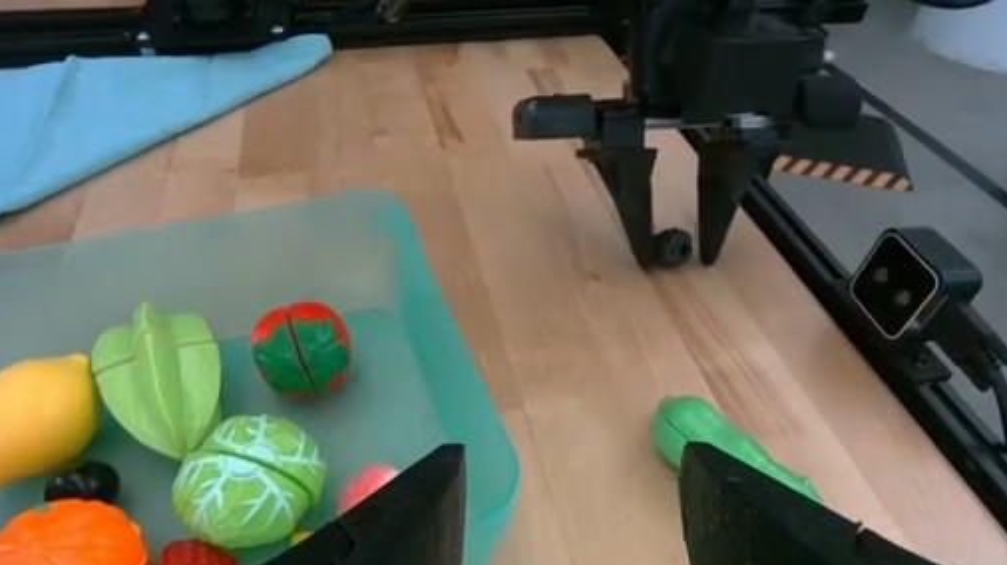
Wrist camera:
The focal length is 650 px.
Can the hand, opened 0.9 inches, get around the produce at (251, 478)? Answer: no
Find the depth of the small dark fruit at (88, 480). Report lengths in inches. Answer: 9.7 inches
